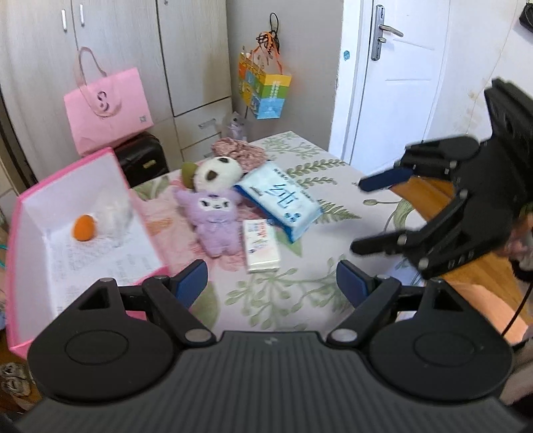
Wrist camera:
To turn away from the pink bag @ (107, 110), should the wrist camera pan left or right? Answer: right
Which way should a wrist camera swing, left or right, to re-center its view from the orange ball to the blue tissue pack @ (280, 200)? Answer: right
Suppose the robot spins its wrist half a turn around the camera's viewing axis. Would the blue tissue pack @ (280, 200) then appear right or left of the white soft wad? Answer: left
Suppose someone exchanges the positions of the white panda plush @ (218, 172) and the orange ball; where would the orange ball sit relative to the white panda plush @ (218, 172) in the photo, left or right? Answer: right
